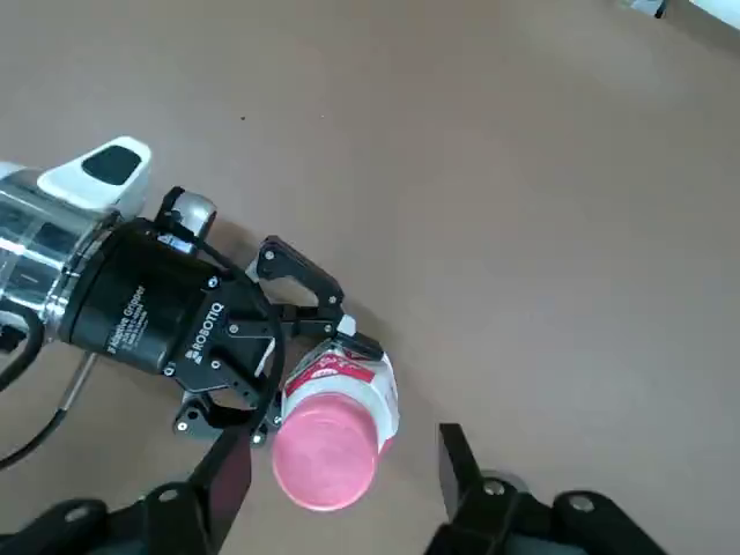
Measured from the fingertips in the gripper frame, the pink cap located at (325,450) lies 1 cm left, 1 cm down and 1 cm forward.
